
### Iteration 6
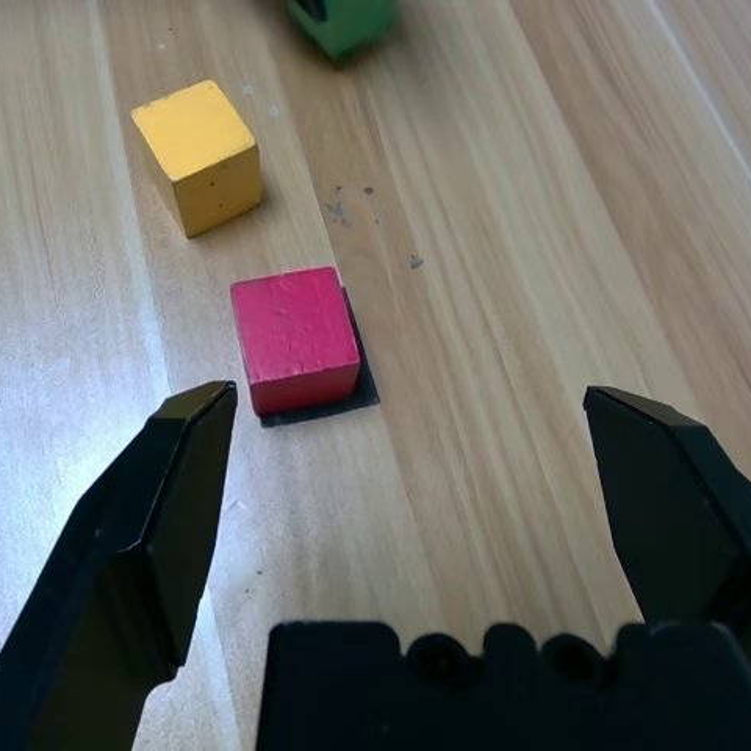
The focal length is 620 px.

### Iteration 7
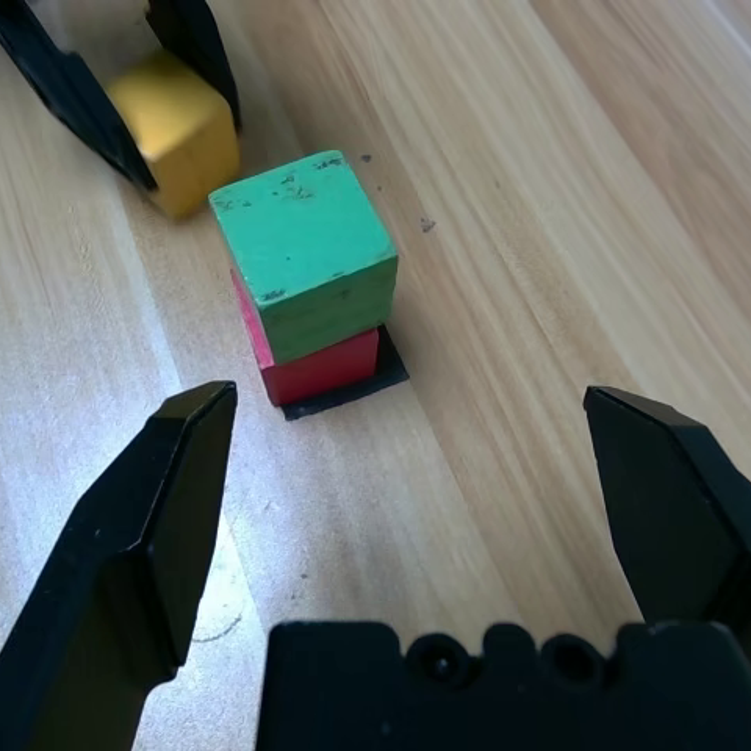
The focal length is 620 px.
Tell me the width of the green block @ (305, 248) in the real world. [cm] ~3.9 cm
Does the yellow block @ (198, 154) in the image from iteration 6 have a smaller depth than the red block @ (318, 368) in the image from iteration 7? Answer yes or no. no
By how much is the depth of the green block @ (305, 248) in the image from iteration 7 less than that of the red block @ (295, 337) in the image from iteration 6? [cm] 5.9 cm
